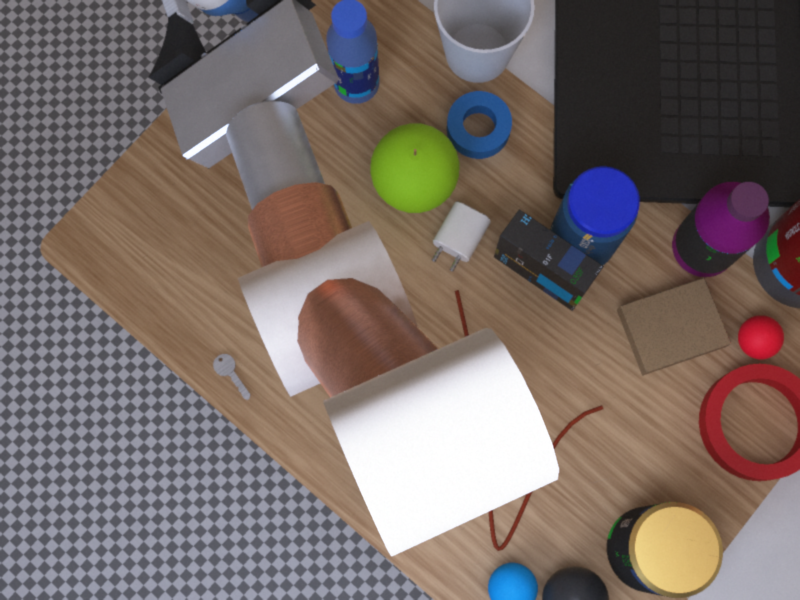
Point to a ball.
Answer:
[761, 337]

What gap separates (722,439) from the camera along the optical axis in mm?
969

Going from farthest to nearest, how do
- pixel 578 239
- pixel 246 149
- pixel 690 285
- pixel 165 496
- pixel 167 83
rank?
1. pixel 165 496
2. pixel 690 285
3. pixel 578 239
4. pixel 167 83
5. pixel 246 149

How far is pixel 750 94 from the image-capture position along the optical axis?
3.449 feet

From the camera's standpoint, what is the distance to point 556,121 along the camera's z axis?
1049 millimetres

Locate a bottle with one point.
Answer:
(353,52)

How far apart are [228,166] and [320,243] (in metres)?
0.442

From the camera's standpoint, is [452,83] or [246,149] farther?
[452,83]

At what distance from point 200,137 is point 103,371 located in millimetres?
1041

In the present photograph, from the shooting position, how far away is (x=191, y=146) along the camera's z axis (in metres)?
0.710

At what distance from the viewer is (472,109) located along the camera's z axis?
1051mm

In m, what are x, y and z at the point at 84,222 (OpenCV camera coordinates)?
(-0.299, -0.073, 1.043)

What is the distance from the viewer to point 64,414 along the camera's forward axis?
5.447 feet

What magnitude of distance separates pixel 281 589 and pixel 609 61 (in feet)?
3.036

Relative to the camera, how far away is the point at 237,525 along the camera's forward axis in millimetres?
1622

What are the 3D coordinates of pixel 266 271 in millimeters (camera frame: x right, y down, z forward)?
(-77, -16, 634)

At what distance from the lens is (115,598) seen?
160.1cm

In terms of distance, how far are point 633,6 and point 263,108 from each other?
52.9 cm

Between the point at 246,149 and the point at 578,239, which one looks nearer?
the point at 246,149
